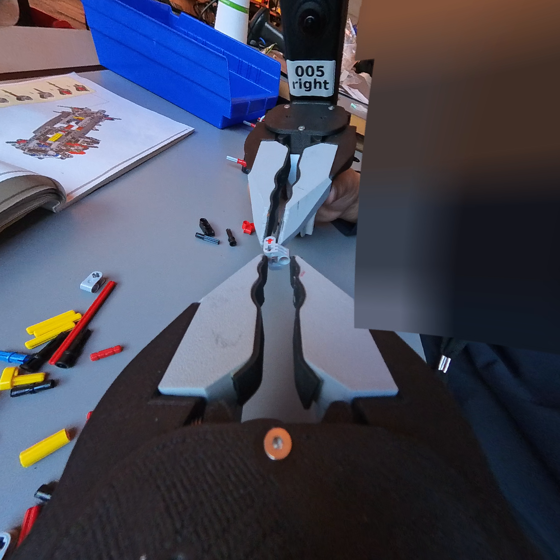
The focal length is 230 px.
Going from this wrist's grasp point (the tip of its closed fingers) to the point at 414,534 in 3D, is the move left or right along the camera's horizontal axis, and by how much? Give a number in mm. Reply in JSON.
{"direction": "right", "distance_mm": 23}

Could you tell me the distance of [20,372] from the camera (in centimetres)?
13.0

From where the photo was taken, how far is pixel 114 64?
0.43m

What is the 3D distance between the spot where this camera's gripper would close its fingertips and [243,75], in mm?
587

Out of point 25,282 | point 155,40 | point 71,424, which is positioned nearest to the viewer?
point 71,424

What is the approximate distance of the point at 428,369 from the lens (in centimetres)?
6.9

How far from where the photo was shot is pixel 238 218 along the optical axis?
28.1 cm

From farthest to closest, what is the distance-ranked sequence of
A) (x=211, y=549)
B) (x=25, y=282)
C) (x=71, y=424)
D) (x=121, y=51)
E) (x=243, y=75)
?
(x=243, y=75)
(x=121, y=51)
(x=25, y=282)
(x=71, y=424)
(x=211, y=549)

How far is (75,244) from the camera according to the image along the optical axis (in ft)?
0.62

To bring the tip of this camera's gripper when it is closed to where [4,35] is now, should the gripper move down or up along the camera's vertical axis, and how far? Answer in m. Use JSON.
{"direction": "up", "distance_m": 0.390}

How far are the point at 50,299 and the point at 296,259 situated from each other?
16.8cm

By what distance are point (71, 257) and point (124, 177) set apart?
125 mm

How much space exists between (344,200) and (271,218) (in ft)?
0.43

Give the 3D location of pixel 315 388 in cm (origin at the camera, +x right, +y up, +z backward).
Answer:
(1.1, -3.3, -7.0)

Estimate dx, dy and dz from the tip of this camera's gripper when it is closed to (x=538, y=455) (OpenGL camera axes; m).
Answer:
(0.176, -0.134, -0.007)

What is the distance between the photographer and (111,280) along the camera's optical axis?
0.18 metres

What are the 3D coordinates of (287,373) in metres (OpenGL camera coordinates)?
(0.005, -0.071, -0.179)

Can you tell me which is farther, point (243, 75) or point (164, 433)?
point (243, 75)

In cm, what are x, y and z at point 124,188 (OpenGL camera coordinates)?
(-16.5, 9.7, -25.0)

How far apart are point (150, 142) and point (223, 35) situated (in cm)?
38.1

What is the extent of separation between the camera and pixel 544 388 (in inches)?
6.68

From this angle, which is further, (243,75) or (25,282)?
(243,75)

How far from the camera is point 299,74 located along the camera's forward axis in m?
0.20

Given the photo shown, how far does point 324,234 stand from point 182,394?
28.6 centimetres

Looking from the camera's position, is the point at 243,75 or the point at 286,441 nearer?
the point at 286,441

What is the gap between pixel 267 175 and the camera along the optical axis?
172 millimetres

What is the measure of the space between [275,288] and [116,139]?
0.28 metres
